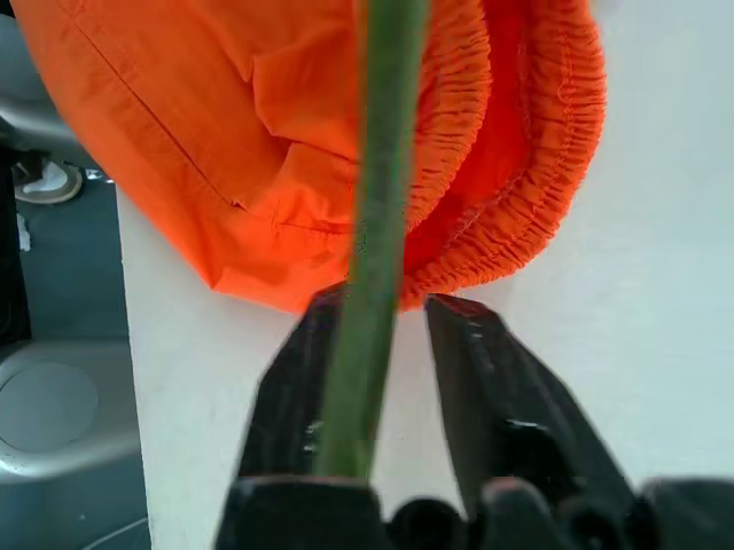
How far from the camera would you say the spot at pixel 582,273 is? Estimated at 7.4 inches.
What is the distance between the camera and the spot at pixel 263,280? 5.4 inches from the camera.
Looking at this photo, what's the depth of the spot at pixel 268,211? It's about 5.3 inches away.
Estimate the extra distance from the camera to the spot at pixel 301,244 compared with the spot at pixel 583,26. About 1.1 inches.
